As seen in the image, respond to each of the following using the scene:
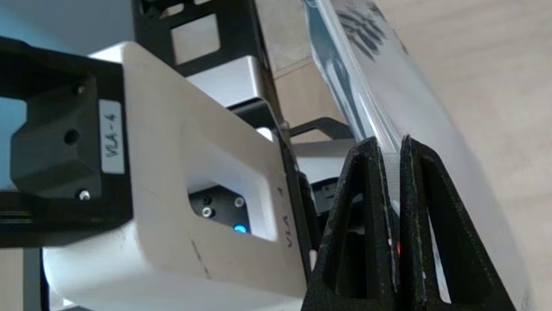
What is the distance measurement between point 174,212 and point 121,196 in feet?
0.135

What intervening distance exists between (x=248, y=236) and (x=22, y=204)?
0.181 meters

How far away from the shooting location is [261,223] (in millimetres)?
451

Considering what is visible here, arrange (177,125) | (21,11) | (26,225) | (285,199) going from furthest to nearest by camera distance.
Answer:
(21,11) > (285,199) > (177,125) > (26,225)

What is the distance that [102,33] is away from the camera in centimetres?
117.0

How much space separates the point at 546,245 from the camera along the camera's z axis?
0.262 meters

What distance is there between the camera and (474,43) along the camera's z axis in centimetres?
31.8

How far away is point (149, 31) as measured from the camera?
0.635 m

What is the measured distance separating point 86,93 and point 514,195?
0.250m

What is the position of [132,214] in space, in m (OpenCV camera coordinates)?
(-0.071, 0.030, 0.253)

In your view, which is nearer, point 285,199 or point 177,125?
point 177,125

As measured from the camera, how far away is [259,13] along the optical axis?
23.55 inches

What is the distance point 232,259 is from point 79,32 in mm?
966

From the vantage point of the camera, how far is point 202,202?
54.6cm

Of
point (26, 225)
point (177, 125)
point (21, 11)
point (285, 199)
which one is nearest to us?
point (26, 225)

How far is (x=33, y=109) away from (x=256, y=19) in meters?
0.357

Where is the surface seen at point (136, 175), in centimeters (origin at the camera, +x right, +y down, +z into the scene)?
(-7.2, 1.0, 26.6)

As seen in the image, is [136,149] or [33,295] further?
[33,295]

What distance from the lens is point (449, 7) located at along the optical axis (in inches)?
13.23

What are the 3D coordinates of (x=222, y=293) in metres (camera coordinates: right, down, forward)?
(-0.037, 0.098, 0.346)

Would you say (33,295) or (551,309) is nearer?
(551,309)

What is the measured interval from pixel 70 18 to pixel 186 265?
978mm

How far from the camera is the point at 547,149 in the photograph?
0.899 feet
